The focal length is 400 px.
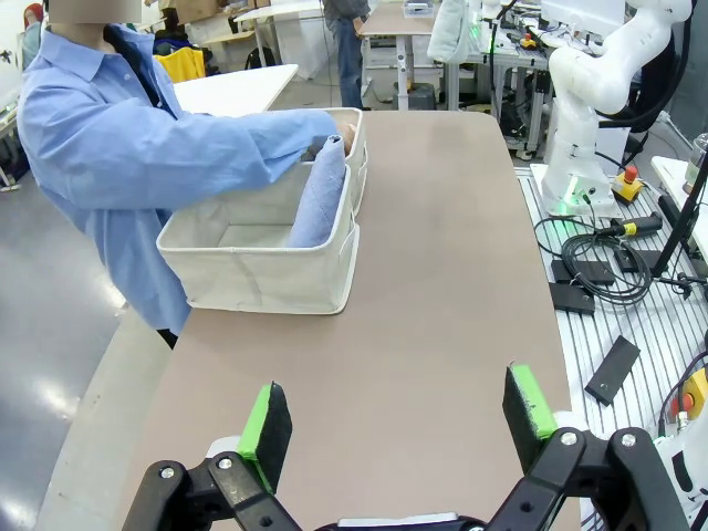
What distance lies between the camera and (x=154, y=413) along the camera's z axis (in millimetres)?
514

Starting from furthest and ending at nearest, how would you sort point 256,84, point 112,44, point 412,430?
point 256,84
point 112,44
point 412,430

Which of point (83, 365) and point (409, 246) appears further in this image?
point (83, 365)

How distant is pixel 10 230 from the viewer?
261.9 centimetres

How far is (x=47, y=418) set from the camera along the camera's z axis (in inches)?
55.68

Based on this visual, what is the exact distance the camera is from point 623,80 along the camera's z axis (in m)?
0.652

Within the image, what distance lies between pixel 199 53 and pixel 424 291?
11.126 ft

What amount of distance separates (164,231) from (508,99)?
283.3cm

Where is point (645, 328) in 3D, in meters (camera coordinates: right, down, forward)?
(0.617, 0.122, 0.678)

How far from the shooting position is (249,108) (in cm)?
125.9

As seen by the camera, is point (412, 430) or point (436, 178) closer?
point (412, 430)

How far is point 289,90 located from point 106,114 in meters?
3.834

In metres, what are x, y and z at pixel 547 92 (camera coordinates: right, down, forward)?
(1.300, -1.188, 2.276)

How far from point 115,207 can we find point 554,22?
2.749 meters

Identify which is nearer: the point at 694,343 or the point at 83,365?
the point at 694,343

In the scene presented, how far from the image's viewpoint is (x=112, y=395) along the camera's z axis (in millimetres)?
1492

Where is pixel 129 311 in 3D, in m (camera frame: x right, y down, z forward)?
(-1.141, 0.211, 1.833)

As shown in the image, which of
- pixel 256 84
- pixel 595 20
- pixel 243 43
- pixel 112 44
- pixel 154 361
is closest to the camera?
pixel 112 44

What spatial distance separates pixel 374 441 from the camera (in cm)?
47.2

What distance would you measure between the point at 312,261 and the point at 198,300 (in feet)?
0.792

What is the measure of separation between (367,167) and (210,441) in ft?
2.168

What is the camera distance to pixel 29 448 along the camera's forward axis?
4.255ft

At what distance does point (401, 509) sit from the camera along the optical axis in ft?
1.342
